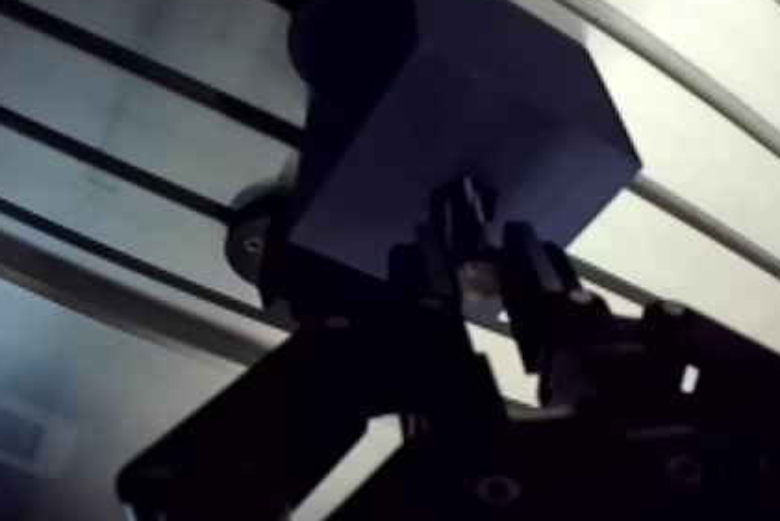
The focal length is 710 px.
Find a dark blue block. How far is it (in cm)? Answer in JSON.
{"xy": [462, 93], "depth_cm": 17.6}
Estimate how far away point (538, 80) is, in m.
0.19
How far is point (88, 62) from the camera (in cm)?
25.3
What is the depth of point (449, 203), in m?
0.19
